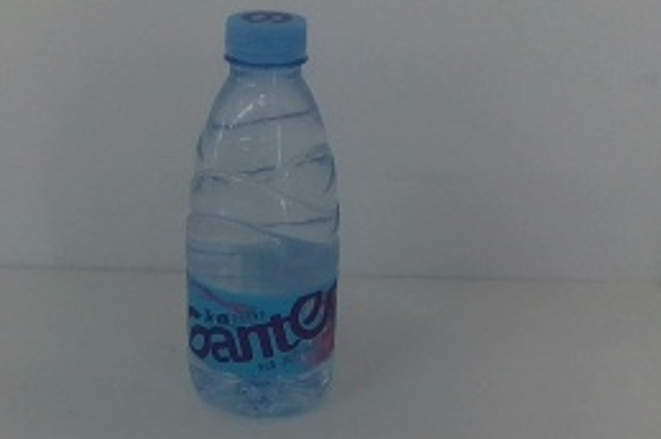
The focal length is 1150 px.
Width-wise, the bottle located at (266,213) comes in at 6.3 cm.
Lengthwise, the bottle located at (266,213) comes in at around 16.9 cm.
